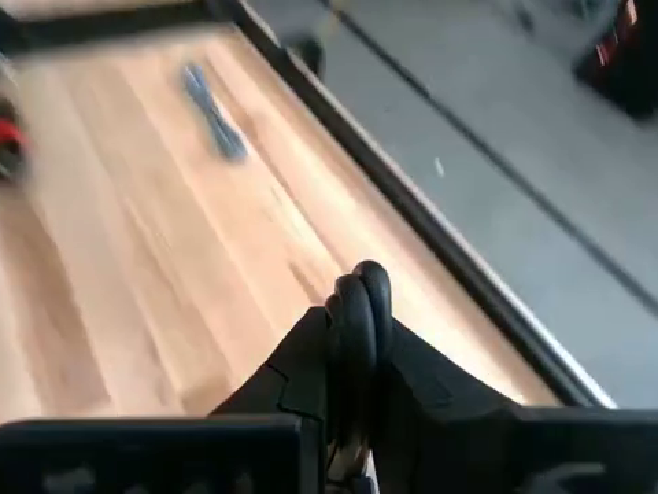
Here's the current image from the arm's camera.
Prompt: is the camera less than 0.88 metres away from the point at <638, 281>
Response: No

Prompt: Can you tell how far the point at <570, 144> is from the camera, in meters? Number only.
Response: 2.13

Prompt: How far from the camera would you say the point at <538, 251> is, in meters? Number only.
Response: 1.70

